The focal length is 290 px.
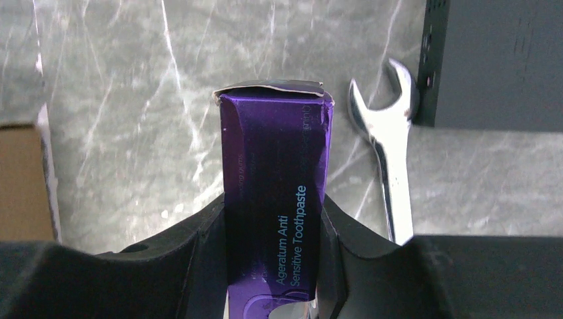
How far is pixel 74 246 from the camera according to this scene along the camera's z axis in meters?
0.196

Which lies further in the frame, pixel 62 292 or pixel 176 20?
pixel 176 20

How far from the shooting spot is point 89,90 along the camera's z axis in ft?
0.586

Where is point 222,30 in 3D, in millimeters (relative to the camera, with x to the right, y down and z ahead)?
(-36, -79, 177)

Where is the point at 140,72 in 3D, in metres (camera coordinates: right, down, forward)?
(-0.087, -0.054, 0.179)

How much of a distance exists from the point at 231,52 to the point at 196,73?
0.026 metres

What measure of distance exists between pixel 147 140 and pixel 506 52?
8.91 inches

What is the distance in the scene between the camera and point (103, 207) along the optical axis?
0.193m

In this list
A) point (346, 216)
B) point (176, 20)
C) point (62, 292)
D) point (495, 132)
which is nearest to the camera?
point (62, 292)

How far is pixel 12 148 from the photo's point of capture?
161mm

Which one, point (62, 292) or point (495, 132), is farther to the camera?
point (495, 132)

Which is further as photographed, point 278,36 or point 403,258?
point 278,36

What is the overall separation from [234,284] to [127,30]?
6.22 inches

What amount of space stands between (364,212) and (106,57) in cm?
19.6

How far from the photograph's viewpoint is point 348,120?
0.193m

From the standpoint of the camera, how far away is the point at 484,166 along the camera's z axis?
20.7cm

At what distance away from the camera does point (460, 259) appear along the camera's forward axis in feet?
0.105

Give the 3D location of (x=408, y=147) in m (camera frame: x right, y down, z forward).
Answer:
(0.088, -0.008, 0.200)

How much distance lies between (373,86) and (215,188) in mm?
125

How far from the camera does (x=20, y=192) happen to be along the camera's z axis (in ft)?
0.551

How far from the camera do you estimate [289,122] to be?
0.096m

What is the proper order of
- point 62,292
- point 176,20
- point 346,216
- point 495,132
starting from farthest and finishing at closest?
point 495,132 → point 176,20 → point 346,216 → point 62,292

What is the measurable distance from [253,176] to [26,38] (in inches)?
6.82
